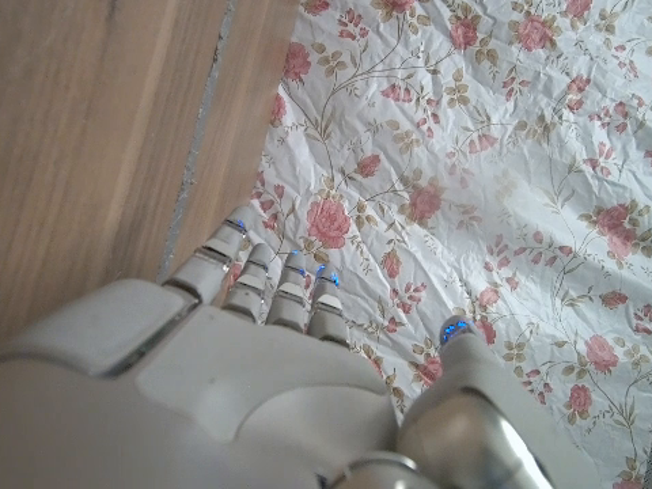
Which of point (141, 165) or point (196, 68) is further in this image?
point (196, 68)

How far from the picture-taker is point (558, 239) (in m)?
0.553

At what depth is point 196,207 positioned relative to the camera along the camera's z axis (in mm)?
289

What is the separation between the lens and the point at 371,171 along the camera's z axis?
0.542 meters

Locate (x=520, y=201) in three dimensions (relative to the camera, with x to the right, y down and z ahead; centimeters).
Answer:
(34.9, -7.0, 55.2)

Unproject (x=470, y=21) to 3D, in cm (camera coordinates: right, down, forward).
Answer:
(24.9, -35.5, 53.9)

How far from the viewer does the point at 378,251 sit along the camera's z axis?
53.4 cm

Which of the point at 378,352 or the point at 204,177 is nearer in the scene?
the point at 204,177

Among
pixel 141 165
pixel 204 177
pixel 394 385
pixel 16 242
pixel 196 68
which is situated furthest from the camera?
pixel 394 385

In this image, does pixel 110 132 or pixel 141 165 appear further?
pixel 141 165

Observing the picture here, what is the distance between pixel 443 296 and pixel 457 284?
33 mm

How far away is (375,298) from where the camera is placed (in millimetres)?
525

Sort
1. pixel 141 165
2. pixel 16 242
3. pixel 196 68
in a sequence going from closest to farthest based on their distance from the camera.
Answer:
pixel 16 242 → pixel 141 165 → pixel 196 68

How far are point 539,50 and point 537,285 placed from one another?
38.0cm

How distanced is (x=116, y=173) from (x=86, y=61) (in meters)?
0.052

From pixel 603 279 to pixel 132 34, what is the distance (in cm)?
74.4

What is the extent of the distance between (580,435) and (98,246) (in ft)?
2.520

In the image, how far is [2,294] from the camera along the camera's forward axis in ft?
0.383

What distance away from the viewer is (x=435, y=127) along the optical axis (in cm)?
54.6

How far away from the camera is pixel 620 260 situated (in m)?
0.564

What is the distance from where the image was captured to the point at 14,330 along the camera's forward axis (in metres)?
0.125

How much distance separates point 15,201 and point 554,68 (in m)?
0.722

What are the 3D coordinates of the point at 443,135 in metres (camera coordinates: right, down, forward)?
(0.208, -0.178, 0.547)
